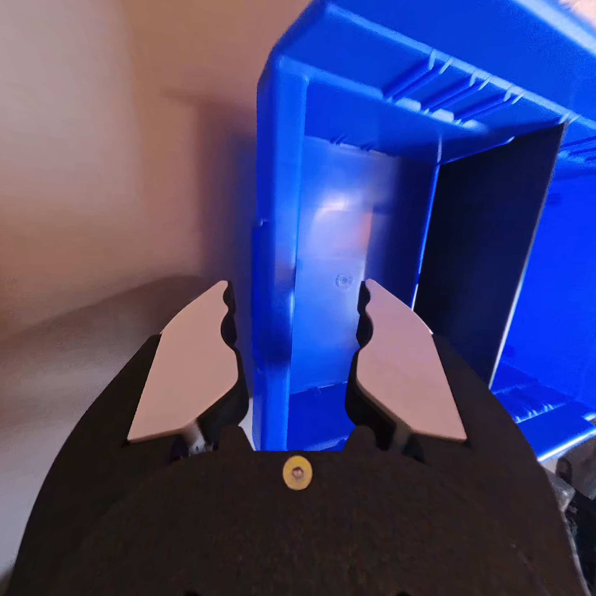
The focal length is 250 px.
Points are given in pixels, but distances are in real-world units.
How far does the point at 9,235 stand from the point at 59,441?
0.120 meters

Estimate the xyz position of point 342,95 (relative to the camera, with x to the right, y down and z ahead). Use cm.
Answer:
(2.0, -9.1, 11.2)

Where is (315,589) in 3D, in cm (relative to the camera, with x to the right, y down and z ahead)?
(0.3, 4.3, 3.7)

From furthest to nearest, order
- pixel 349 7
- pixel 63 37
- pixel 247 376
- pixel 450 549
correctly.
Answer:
pixel 247 376, pixel 63 37, pixel 349 7, pixel 450 549

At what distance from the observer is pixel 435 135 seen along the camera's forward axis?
14.9 cm

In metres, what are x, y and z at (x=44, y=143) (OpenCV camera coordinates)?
(-0.116, -0.071, 0.115)

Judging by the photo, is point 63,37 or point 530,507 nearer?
point 530,507

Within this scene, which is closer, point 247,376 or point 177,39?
point 177,39

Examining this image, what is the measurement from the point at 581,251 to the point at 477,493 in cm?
29.4

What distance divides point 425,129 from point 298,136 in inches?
3.44

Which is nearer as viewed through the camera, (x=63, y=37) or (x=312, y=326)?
(x=63, y=37)

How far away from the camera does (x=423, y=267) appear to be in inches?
8.37

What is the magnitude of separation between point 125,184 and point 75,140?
2.5 centimetres

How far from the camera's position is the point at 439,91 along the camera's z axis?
0.370 ft

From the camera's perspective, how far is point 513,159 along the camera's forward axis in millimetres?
152

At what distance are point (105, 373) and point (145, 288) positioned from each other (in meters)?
0.057

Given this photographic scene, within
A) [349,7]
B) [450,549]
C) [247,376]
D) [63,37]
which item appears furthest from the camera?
[247,376]

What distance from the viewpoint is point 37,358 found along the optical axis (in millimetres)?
134

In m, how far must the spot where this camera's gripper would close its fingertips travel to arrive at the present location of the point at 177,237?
0.074

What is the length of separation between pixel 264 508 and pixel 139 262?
5.50 inches

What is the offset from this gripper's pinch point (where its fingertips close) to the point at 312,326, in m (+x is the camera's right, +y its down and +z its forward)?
(0.011, 0.031, 0.049)

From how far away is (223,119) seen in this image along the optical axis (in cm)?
13.9

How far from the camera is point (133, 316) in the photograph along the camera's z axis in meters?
0.147

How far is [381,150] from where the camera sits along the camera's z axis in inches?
6.79

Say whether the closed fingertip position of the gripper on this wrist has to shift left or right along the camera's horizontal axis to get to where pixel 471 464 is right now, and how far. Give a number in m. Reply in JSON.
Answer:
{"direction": "right", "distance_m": 0.038}

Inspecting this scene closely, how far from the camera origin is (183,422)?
62 millimetres

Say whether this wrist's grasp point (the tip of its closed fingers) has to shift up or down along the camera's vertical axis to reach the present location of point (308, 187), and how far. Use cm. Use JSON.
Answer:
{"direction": "up", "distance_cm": 6.4}
